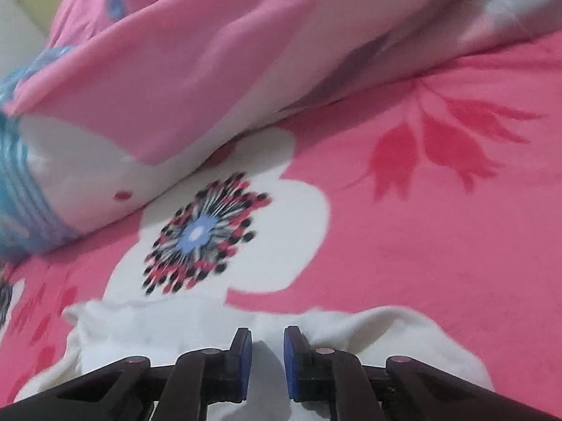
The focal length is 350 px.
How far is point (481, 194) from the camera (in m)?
0.151
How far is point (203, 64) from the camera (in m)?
0.219
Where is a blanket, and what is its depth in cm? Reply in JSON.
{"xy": [160, 62], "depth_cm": 21.8}
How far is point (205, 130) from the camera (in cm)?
26.8
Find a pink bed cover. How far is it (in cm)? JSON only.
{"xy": [476, 194], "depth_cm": 15.3}
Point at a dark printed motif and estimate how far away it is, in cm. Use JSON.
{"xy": [206, 231], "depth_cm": 27.5}
